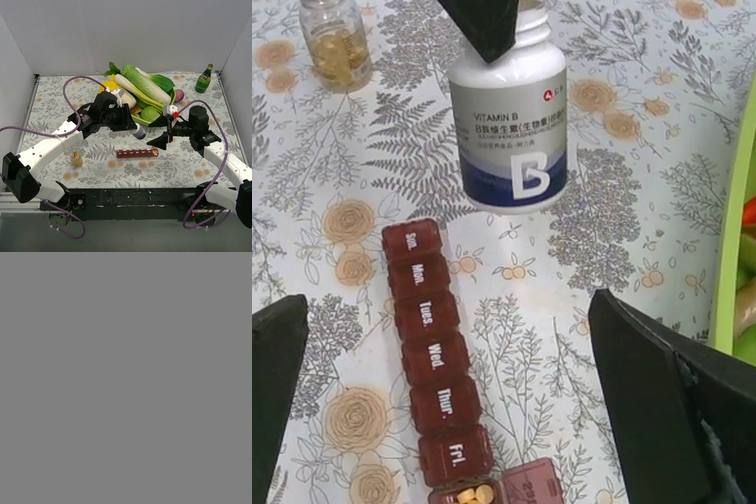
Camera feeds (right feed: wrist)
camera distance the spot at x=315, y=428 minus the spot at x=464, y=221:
-7.7 centimetres
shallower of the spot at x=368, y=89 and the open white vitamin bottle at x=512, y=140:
The open white vitamin bottle at x=512, y=140
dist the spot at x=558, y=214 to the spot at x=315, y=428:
22.5 centimetres
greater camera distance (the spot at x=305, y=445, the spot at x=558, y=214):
The spot at x=558, y=214
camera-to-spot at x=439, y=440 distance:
28.4 centimetres
